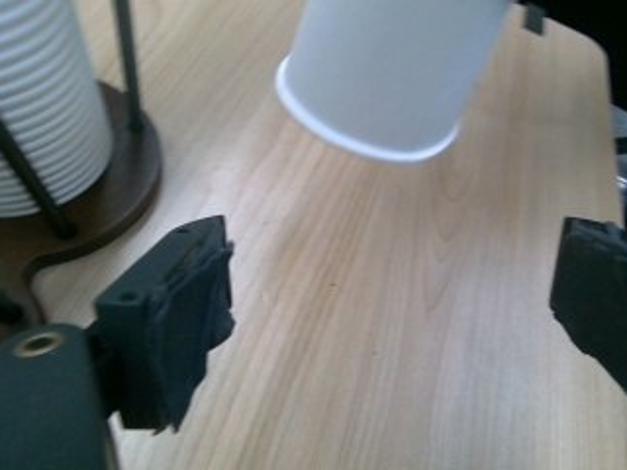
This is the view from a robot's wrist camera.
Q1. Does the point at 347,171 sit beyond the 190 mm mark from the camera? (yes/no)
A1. Yes

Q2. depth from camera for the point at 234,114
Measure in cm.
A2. Approximately 25.3 cm

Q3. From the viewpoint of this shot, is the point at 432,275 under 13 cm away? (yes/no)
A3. No

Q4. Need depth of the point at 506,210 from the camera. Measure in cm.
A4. Approximately 25.9 cm

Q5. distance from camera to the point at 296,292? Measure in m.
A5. Approximately 0.205 m

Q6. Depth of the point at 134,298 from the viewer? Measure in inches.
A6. Approximately 2.6 in

